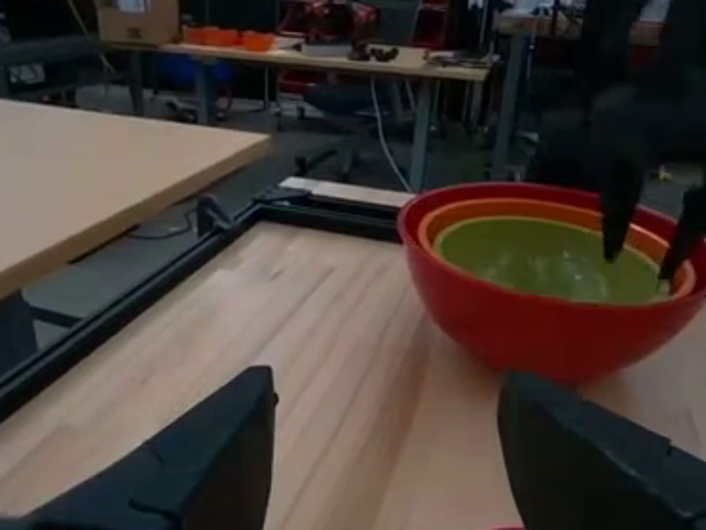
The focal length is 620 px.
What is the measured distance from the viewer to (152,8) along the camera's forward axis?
10.427 feet

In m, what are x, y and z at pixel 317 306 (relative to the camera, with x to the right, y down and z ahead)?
(-0.036, 0.042, 0.618)

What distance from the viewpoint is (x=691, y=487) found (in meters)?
0.065

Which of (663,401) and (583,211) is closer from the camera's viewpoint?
(663,401)

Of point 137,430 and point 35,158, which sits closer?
point 137,430

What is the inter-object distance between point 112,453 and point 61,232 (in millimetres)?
331

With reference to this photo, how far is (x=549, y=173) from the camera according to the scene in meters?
0.658

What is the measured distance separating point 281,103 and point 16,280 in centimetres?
455.3

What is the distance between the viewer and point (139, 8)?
318.6 centimetres

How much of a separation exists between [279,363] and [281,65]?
2.791 m

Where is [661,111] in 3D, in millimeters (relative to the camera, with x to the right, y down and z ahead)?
(182, -90, 368)

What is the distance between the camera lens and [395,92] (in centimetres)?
363.1

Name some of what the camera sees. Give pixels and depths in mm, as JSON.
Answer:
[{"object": "orange bowl", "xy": [494, 208], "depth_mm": 613}, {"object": "green bowl", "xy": [551, 257], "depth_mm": 588}]

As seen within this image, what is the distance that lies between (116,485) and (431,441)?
403 mm

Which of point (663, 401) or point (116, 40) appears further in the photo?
point (116, 40)

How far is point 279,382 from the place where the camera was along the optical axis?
0.501 m

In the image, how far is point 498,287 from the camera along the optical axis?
42.8cm

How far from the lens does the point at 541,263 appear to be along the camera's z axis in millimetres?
587
